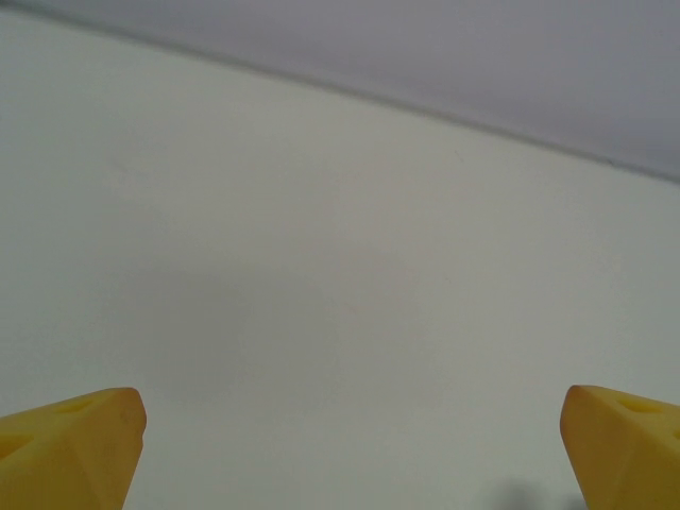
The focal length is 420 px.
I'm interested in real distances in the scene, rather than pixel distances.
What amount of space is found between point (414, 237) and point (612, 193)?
267mm

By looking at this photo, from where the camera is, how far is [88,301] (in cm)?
23.2

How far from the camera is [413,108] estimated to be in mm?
430

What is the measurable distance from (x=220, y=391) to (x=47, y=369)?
8.6cm

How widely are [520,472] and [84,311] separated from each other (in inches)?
10.55

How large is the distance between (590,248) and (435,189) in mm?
157

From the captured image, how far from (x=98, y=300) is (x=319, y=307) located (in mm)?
129

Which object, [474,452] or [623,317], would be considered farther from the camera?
[623,317]

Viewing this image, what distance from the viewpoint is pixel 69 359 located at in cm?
21.3

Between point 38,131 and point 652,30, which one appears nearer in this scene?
point 38,131

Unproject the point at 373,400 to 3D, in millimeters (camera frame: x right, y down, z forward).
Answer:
(22, 86, 246)

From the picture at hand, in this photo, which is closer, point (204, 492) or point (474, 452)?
point (204, 492)

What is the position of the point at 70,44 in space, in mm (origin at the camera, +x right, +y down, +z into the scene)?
(-222, -176, 344)

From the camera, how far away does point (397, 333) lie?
0.28m

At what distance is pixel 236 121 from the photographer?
1.134 feet

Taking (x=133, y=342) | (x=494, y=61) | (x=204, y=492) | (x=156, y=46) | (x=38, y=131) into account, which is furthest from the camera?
(x=494, y=61)

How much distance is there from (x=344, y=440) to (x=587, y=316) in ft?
0.75

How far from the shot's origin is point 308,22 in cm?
40.5

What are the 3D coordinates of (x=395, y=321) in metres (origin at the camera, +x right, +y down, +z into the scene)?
(0.040, 0.045, 0.281)

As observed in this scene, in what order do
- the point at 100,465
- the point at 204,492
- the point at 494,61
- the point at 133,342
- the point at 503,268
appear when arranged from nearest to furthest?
the point at 100,465
the point at 204,492
the point at 133,342
the point at 503,268
the point at 494,61

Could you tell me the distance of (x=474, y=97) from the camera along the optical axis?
1.522 ft

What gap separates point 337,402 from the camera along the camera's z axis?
24.0 centimetres

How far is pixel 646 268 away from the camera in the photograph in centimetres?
38.9
